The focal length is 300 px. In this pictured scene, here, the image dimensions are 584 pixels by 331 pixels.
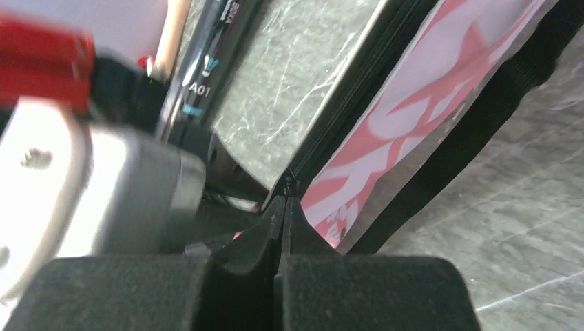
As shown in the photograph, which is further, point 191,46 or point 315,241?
point 191,46

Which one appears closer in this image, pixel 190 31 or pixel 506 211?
pixel 506 211

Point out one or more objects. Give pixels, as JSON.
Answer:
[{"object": "pink bag", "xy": [413, 90]}]

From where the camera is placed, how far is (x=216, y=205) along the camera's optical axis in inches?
5.78

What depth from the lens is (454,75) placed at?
174mm

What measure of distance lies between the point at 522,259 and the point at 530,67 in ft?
0.512

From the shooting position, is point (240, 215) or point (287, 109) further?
point (287, 109)

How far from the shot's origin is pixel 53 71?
0.199 feet

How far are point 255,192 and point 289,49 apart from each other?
0.281 m

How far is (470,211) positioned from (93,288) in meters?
0.298

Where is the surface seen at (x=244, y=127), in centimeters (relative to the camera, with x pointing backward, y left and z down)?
(-45.6, 8.0, -5.5)

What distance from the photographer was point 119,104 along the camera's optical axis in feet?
0.209

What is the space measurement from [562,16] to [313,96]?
0.238m

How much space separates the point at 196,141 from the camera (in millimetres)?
129

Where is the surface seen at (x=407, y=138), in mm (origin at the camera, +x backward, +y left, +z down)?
(-200, -74, -17)

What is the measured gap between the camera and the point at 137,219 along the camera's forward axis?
2.49 inches

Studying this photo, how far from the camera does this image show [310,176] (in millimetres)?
152

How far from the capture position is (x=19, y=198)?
0.190 ft
